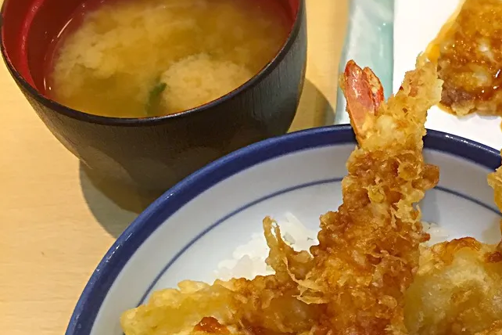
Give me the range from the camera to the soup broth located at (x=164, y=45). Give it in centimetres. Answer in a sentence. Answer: The soup broth located at (x=164, y=45) appears at a camera distance of 34.3 centimetres.
